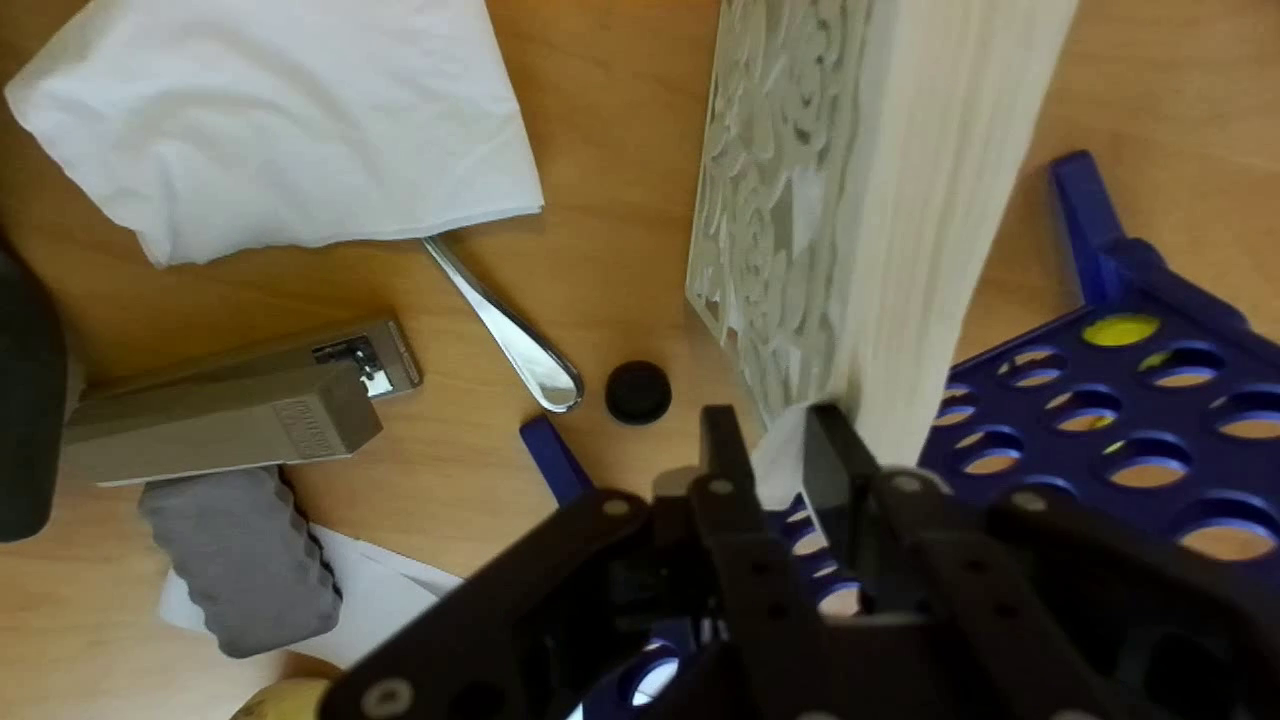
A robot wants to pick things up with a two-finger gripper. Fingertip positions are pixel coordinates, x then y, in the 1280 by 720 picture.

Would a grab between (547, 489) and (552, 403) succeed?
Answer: No

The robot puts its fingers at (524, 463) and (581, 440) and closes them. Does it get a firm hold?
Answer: Yes

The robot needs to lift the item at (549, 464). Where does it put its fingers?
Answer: [[521, 469], [585, 434]]

